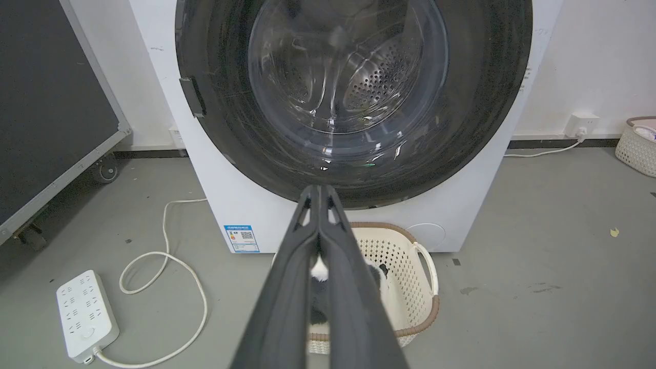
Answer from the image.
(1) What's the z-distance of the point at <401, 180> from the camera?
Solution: Roughly 449 millimeters from the viewpoint.
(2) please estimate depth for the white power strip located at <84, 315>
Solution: Close to 563 millimeters.
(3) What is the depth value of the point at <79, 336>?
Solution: It's roughly 523 millimeters from the lens.
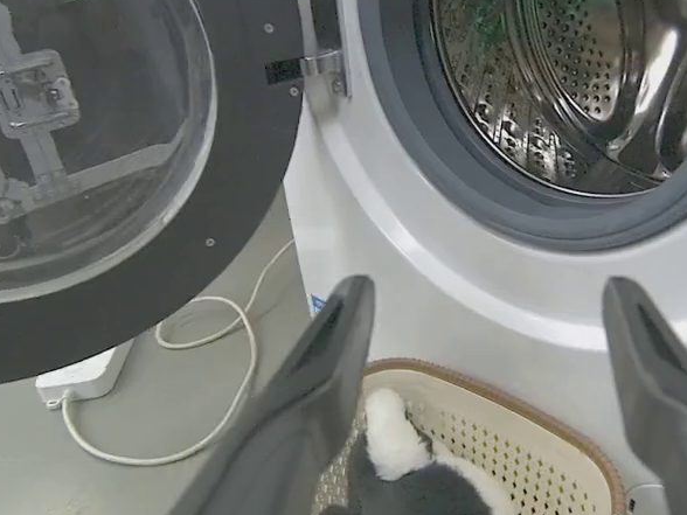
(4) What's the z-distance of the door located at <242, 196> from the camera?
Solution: Roughly 564 millimeters from the viewpoint.
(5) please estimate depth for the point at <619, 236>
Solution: Close to 392 millimeters.
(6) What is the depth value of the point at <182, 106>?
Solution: It's roughly 511 millimeters from the lens.
